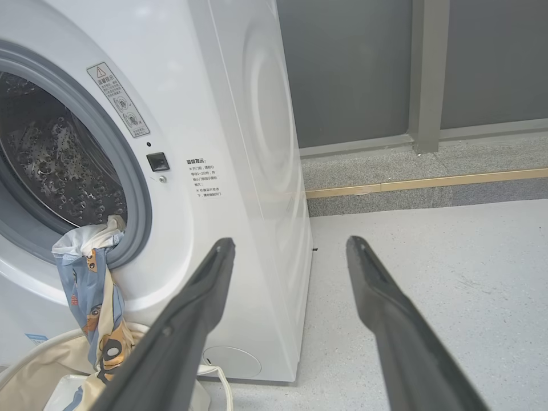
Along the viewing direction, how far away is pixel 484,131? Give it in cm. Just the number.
107.9
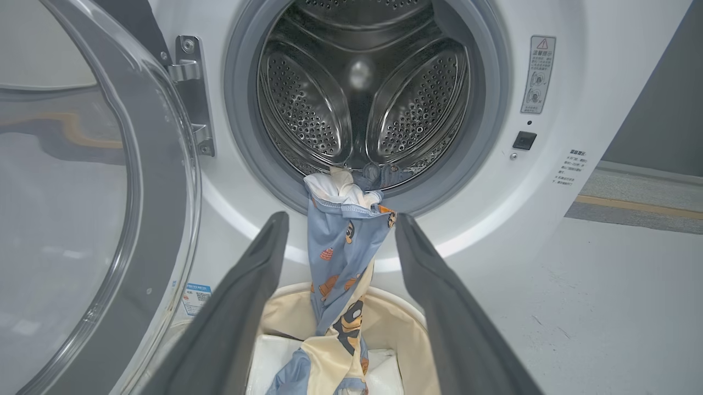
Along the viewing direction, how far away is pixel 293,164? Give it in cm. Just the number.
40.9
